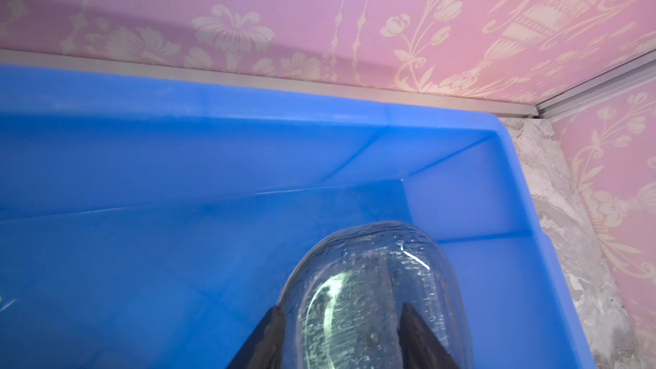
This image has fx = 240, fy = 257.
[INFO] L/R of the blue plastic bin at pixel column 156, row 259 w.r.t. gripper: left
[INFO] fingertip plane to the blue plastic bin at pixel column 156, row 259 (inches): 1.4
